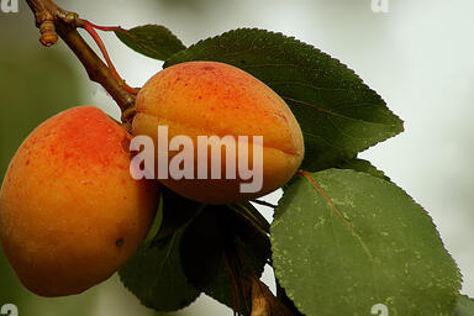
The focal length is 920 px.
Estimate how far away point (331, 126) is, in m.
0.265
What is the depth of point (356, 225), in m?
0.240
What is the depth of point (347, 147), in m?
0.264
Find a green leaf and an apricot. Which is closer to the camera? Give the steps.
Green leaf: pixel (307, 90), depth ≈ 26.5 cm
Apricot: pixel (73, 203), depth ≈ 23.5 cm
Comparison: 23.5 < 26.5
Closer: apricot
